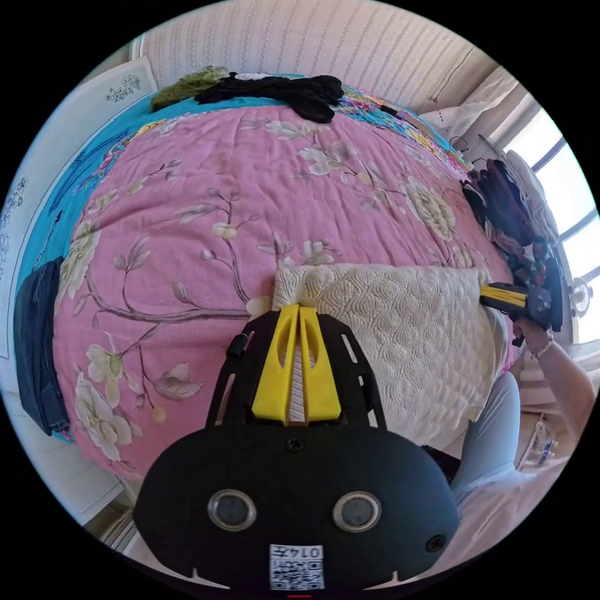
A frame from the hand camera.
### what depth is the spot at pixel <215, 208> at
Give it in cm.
17.5 centimeters

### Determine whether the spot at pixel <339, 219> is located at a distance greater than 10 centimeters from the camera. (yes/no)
yes

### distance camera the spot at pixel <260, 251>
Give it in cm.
17.3 centimeters

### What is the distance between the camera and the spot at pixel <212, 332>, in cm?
14.6 centimeters

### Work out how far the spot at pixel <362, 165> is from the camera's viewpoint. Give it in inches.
10.5 inches

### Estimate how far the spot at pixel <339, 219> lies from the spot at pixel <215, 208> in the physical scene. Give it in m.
0.157 meters

